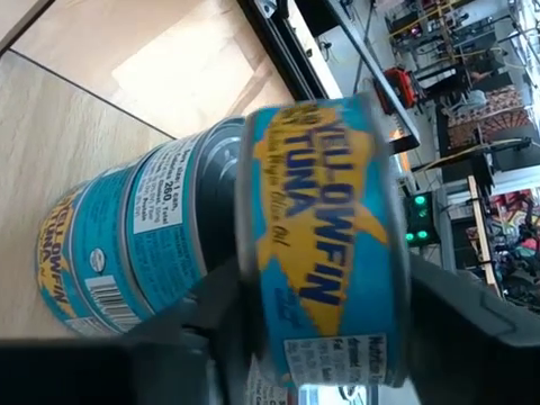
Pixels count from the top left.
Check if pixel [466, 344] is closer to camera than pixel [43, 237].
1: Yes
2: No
1

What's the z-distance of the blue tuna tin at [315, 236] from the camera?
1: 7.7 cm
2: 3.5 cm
1

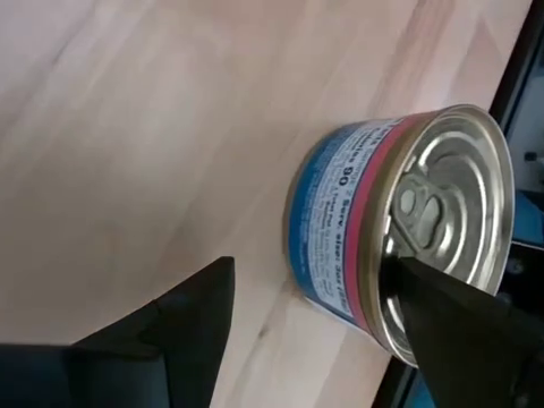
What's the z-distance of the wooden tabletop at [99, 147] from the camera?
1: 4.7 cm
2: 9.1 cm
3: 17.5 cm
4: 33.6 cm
2

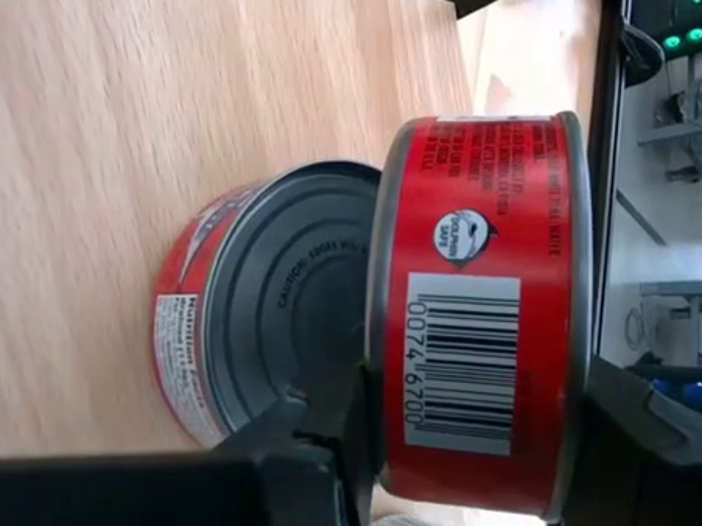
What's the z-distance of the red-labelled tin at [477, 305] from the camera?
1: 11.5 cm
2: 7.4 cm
2

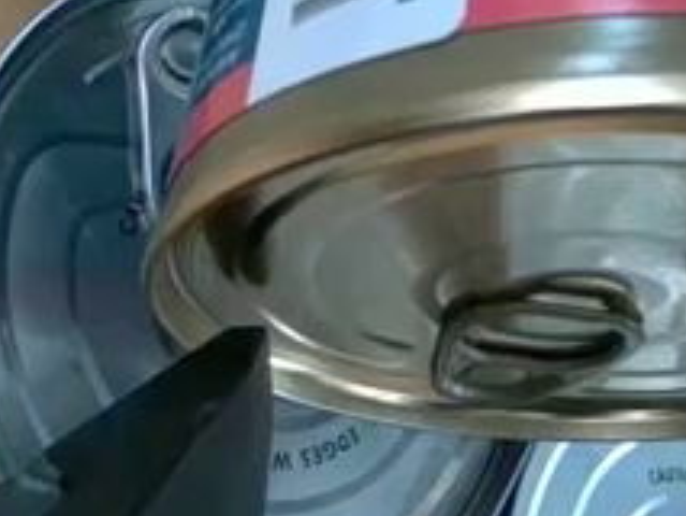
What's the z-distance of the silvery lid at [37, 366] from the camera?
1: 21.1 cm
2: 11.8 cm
2

